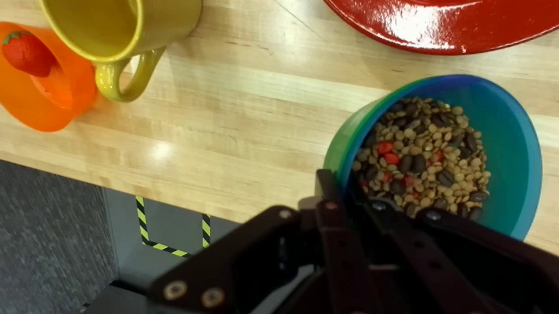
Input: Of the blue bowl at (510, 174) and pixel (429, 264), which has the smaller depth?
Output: pixel (429, 264)
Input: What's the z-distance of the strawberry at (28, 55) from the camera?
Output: 0.336 m
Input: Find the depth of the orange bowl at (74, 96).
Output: 0.337 m
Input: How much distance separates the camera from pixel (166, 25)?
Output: 0.251 m
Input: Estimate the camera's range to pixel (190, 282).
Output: 0.085 m
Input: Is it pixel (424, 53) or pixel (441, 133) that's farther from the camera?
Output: pixel (424, 53)
